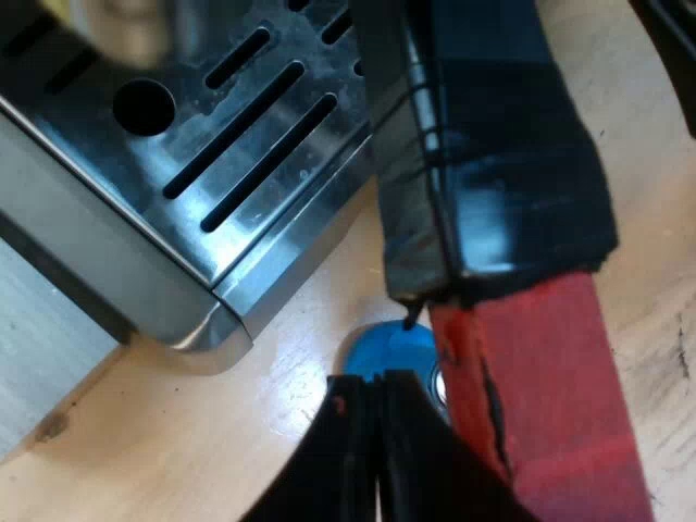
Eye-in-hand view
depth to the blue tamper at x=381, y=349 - 264 mm
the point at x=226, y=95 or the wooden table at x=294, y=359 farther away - The wooden table at x=294, y=359
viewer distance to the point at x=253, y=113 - 224 mm
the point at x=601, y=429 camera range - 93 mm
